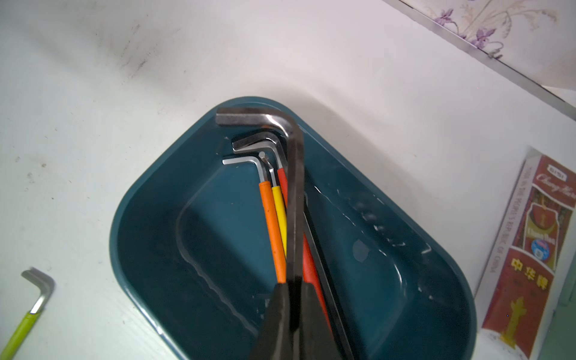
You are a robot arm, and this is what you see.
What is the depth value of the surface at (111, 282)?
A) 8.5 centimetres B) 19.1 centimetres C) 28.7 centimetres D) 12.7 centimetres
B)
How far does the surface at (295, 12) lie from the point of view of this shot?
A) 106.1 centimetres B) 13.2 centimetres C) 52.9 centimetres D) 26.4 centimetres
D)
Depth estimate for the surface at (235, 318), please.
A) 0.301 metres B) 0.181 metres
B)
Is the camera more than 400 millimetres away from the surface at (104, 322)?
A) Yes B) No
B)
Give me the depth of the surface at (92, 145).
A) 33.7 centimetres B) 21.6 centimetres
B)
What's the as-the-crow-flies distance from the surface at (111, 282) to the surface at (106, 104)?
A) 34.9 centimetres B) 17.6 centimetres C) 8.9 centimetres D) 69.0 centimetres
B)
